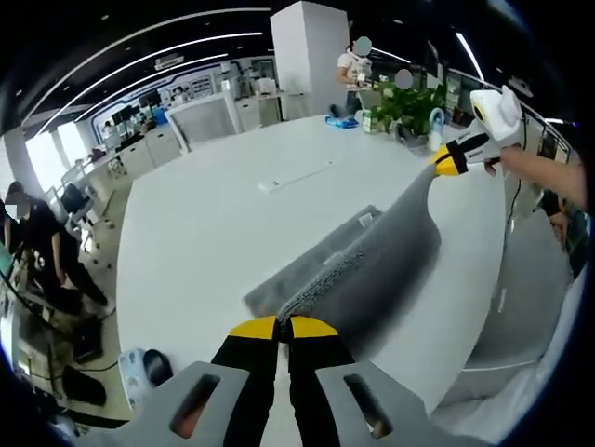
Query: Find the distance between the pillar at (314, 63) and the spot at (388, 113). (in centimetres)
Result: I get 274.9 cm.
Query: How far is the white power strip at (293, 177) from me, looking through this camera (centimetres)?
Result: Around 55.2 cm.
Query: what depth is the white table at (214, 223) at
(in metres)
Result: About 0.435 m.
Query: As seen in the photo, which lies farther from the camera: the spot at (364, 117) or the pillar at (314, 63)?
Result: The farther one is the pillar at (314, 63).
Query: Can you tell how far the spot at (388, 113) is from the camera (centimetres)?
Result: Roughly 70.3 cm from the viewpoint.
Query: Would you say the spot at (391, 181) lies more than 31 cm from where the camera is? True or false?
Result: True.
